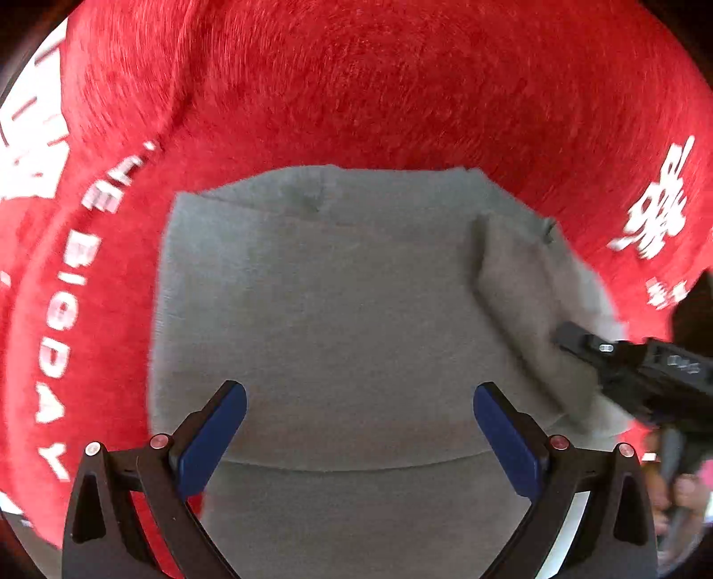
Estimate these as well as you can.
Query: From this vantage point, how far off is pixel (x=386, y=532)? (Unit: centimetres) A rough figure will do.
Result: 11
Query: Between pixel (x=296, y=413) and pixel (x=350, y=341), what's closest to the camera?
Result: pixel (x=296, y=413)
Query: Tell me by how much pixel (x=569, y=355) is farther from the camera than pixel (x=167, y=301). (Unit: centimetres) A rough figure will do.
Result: 3
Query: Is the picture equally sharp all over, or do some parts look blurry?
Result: Sharp centrally, blurry toward the edges
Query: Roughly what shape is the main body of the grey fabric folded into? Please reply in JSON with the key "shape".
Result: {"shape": "rectangular"}
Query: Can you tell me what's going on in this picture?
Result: A folded grey cloth lies on a red fabric with white lettering, with two dark gripper fingers with blue pads in front and a hand holding a black device at the right.
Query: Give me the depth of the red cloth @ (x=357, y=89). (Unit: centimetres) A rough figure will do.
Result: 13
